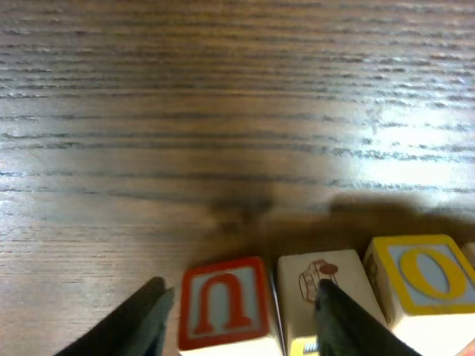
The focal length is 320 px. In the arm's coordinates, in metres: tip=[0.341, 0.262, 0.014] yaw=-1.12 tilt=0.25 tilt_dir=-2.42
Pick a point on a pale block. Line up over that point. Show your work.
Pale block: pixel (335, 266)
Spot straight below the gripper: (235, 239)
Gap right in the picture ≈ 0.033 m
Gap up in the picture ≈ -0.005 m
Picture right, in the arm's axes = (cos(yaw), sin(yaw)) = (cos(-1.12), sin(-1.12)) = (0.436, -0.900)
Picture up, in the arm's axes = (-sin(yaw), cos(yaw)) = (0.900, 0.436)
Move = gap right × picture right + gap up × picture up = 0.033 × (0.436, -0.900) + (-0.005) × (0.900, 0.436) = (0.010, -0.032) m
New position = tip + move = (0.341, 0.262) + (0.010, -0.032) = (0.351, 0.230) m
Length of the move = √(0.010² + (-0.032)²) = 0.034 m
Lined up before moving (within 0.02 m)? 0.034 ≥ 0.02, so no
